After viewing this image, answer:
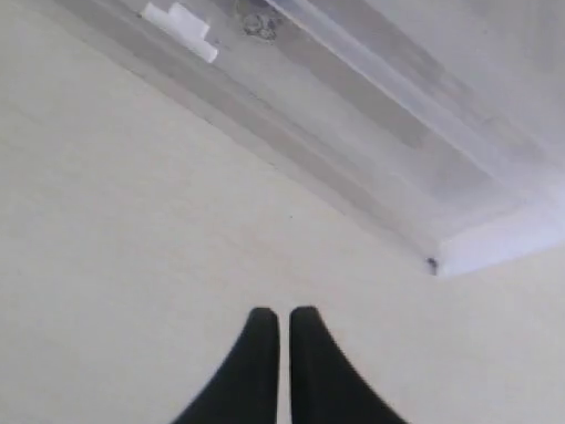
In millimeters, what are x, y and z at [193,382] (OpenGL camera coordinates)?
(-32, -61, -197)

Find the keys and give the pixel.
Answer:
(258,26)

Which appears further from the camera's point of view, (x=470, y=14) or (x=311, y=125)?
(x=311, y=125)

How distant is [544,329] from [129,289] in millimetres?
243

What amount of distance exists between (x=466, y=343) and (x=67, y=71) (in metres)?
0.224

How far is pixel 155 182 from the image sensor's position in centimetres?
21.4

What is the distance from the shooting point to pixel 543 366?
0.306 meters

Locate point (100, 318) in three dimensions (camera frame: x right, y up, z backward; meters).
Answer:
(-0.061, -0.036, -0.187)

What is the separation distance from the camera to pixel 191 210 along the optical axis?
0.218 meters

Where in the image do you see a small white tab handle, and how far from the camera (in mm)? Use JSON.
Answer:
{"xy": [178, 30], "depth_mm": 213}

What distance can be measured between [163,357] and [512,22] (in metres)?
0.171

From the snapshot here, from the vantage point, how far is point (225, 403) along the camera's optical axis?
0.080 metres

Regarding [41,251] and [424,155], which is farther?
[424,155]

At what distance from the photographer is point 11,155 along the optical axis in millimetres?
189

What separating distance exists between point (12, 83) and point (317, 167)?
0.132 metres

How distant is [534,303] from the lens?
32.0cm

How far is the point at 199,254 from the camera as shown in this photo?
0.214m

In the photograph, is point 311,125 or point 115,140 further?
point 311,125

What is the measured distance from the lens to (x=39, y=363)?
17.3 centimetres
